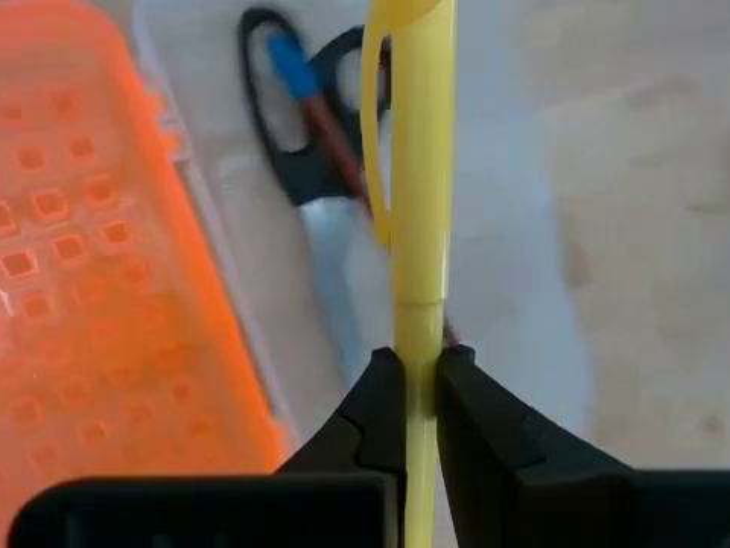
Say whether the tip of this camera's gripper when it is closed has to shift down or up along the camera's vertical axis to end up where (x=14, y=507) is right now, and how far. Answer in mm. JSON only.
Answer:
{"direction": "down", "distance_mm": 65}

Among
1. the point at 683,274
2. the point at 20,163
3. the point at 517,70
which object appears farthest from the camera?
the point at 683,274

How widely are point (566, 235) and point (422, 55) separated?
19.2 cm

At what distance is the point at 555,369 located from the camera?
10.00 inches

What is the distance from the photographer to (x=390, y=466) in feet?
0.196

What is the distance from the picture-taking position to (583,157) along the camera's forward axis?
252mm

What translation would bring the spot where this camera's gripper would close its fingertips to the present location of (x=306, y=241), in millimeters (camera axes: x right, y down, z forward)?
(-33, -33, 81)

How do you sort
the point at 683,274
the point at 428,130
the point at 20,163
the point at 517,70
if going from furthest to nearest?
the point at 683,274, the point at 517,70, the point at 20,163, the point at 428,130

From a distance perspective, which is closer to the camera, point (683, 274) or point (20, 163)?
point (20, 163)

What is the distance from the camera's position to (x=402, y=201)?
0.304 feet

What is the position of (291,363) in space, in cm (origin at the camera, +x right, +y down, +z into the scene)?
(-2.8, 3.4, 18.8)

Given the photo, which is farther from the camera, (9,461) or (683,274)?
(683,274)

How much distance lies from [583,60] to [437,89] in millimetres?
203

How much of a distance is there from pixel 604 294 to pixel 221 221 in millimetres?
202

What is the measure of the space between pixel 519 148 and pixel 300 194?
11.4cm

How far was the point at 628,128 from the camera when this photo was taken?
0.854ft

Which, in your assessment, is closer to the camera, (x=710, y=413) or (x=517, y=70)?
(x=517, y=70)

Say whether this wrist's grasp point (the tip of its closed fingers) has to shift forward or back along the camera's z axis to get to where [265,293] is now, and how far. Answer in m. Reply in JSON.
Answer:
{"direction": "forward", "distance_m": 0.075}

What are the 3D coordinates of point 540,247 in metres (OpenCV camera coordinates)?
(0.087, -0.013, 0.244)

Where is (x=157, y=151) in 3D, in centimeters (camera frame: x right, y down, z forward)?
(-7.3, -4.3, 17.3)

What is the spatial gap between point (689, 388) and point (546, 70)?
8.11 inches

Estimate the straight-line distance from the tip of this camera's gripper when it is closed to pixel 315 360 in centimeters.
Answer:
9.0

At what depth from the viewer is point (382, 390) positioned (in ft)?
0.276

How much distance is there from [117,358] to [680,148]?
0.302 m

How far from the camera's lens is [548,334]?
0.250m

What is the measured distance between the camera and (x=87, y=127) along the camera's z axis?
175 mm

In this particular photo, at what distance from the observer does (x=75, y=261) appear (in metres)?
0.180
